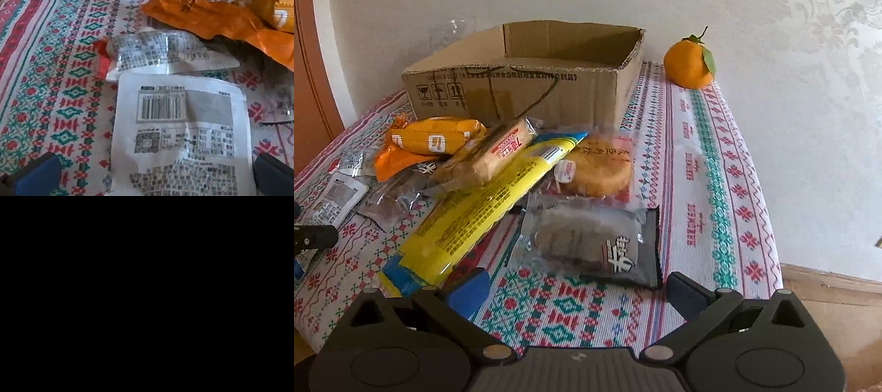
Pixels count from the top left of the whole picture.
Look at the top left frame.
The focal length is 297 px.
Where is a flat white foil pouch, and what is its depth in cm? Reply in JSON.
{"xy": [181, 149], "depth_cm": 15.0}
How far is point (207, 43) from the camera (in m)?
0.20
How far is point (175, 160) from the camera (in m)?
0.15
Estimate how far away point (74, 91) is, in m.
0.19
